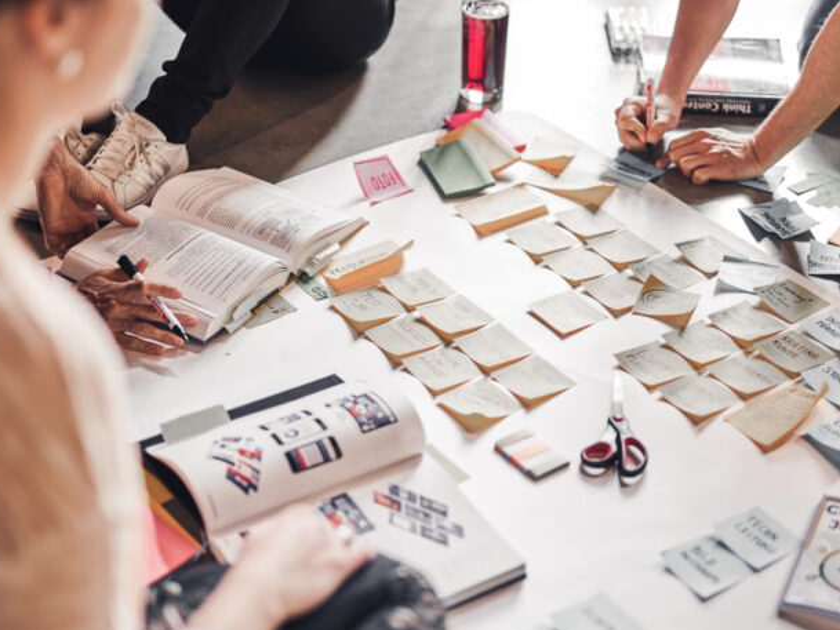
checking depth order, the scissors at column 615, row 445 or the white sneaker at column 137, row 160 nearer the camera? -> The scissors.
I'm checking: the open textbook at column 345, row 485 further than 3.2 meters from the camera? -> No.
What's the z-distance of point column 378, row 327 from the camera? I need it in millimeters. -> Roughly 1919 millimeters.
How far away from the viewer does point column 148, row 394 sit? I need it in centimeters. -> Roughly 180 centimeters.
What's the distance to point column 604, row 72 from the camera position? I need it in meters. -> Roughly 2.62 meters.
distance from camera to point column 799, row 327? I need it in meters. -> Roughly 1.94 meters.
